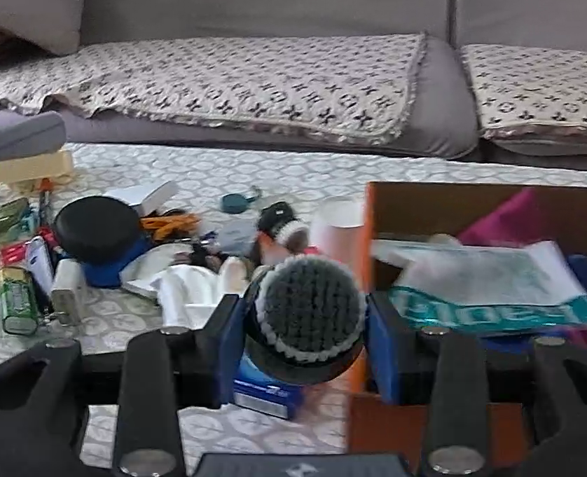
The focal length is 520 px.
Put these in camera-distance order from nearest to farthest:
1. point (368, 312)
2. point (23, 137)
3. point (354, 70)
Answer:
1. point (368, 312)
2. point (23, 137)
3. point (354, 70)

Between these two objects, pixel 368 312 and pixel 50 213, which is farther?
pixel 50 213

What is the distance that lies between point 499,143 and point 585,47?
0.658 m

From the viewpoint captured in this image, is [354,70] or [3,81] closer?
[354,70]

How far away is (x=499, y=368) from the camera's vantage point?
8.5 cm

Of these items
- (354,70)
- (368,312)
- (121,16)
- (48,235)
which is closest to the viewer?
(368,312)

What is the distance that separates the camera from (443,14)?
1.182 metres

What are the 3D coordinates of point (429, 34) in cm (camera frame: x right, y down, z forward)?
(31.9, -47.6, 113.9)

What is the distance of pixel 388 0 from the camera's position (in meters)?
1.195

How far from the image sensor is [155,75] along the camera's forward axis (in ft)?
3.095

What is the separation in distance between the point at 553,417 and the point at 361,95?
2.480 feet

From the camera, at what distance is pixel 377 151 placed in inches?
31.22

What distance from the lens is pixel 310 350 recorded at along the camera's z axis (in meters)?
0.113

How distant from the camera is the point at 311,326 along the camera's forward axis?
112mm

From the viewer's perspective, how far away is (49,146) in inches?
7.48

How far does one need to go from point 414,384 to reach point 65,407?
5.8 cm

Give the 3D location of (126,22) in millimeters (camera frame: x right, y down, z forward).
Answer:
(-476, -598, 1336)

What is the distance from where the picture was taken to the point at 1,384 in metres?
0.074

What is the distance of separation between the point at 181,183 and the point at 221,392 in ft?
1.296

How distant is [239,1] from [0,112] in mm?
687

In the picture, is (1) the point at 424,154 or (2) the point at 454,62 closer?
(1) the point at 424,154

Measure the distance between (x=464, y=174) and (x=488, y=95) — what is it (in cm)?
44.7

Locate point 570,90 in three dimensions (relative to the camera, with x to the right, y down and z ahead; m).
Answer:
(0.481, -0.250, 0.793)
